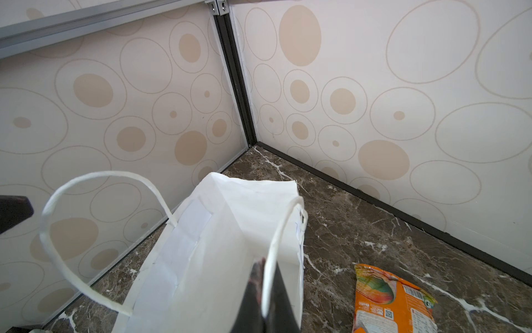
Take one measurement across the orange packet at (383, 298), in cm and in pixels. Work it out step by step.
Actual size ≈ 13.9 cm
Edges: (355, 298), (433, 298)
Size in the image = 433 − 355 = 78 px
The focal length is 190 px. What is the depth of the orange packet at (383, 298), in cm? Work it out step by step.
Distance from the camera = focal length × actual size / size in the image = 190 × 13.9 / 78 = 33.9 cm
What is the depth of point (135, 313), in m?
0.160
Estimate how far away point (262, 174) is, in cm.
58.8
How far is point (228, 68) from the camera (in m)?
0.553
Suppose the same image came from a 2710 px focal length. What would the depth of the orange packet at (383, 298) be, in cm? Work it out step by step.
Distance from the camera = focal length × actual size / size in the image = 2710 × 13.9 / 78 = 482.9 cm
